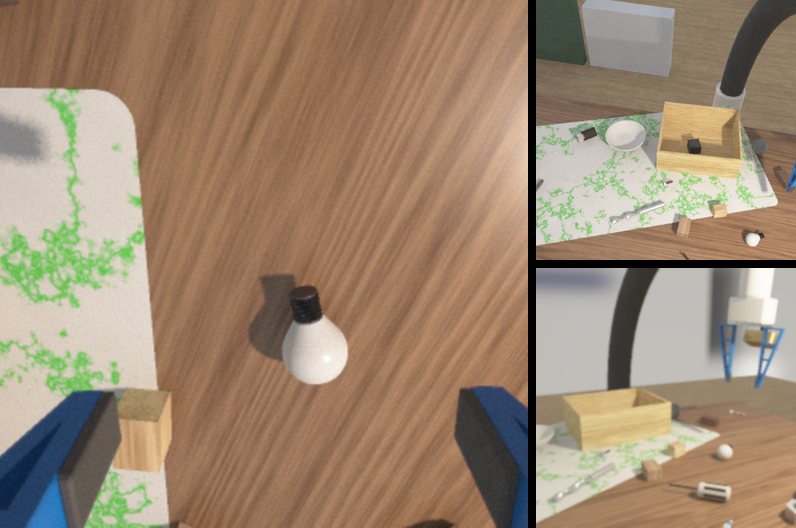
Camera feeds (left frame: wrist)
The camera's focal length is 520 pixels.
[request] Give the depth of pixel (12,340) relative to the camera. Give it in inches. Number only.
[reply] 9.6
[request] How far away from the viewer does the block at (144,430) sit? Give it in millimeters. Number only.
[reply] 228
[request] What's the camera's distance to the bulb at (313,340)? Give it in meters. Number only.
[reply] 0.203
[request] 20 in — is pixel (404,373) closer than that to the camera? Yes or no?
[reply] Yes.
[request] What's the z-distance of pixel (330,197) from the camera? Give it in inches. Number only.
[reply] 8.0
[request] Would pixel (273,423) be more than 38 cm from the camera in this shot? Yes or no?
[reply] No.
